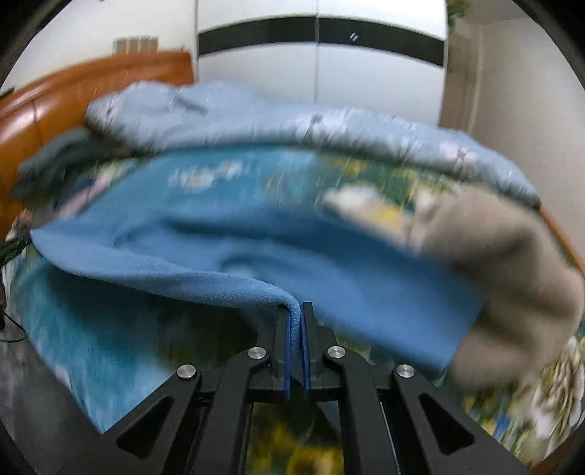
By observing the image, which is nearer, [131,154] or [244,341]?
[244,341]

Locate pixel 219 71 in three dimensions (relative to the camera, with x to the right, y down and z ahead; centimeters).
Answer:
(-61.4, -153.2, 138.3)

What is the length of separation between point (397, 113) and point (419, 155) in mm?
1313

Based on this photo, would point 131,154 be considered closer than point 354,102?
Yes

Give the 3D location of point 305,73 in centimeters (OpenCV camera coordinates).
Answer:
(10.5, -138.7, 133.9)

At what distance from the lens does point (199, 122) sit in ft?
2.349

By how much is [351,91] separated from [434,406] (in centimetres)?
189.8

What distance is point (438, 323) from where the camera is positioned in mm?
161

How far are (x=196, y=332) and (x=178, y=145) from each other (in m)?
0.684

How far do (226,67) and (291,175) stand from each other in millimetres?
1723

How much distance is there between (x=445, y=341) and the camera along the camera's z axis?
15.0 centimetres

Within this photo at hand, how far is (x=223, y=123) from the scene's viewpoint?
0.674 meters

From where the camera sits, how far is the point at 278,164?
520 millimetres

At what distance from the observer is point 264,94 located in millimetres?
1503

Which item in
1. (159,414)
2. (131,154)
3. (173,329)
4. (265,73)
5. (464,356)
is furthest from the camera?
(265,73)

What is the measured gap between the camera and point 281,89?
145.9 centimetres

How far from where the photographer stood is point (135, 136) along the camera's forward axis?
62.2 centimetres
